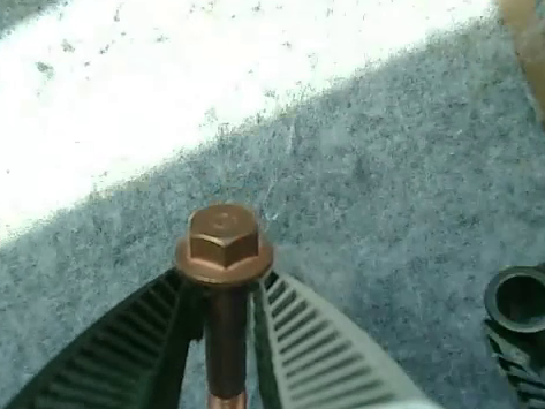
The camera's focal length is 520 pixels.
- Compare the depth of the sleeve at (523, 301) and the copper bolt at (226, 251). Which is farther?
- The sleeve
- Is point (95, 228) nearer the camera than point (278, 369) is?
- Nope
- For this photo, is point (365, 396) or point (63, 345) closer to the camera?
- Point (365, 396)
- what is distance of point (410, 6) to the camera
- 8.1 inches
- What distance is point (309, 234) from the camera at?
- 8.4 inches
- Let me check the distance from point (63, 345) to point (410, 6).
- 7.8 inches
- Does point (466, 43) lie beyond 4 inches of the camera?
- Yep
